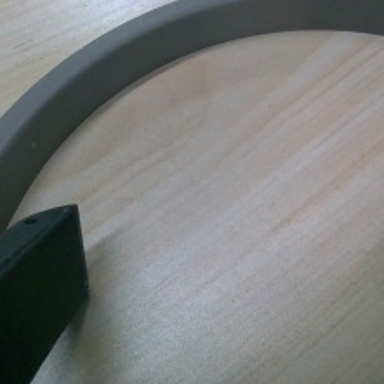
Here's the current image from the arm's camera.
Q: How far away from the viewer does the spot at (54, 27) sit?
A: 14.8 centimeters.
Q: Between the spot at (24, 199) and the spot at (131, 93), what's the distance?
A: Roughly 4.7 centimeters.
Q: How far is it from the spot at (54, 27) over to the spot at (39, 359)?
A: That's roughly 12.2 centimeters.
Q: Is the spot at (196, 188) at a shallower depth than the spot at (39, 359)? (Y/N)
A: N
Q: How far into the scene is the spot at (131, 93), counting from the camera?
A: That's 12.9 centimeters.
